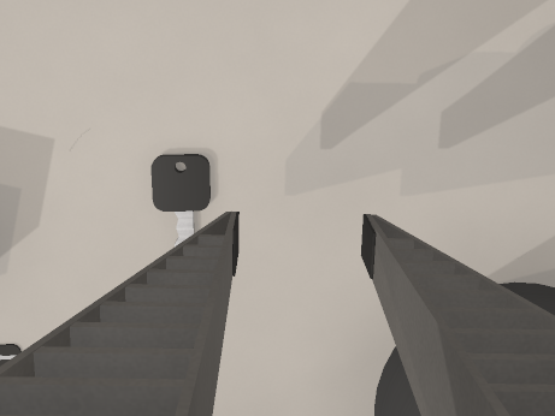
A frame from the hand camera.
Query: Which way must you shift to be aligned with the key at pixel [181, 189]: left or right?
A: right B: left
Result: B: left
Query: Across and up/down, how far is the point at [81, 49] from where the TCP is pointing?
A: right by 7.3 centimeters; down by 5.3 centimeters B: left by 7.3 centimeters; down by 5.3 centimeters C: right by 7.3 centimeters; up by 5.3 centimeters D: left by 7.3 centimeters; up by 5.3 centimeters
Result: D: left by 7.3 centimeters; up by 5.3 centimeters
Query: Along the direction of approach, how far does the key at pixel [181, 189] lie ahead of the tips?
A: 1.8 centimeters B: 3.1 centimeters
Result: B: 3.1 centimeters
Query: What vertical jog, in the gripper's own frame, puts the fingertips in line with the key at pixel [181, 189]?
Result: Up by 0.5 centimeters.
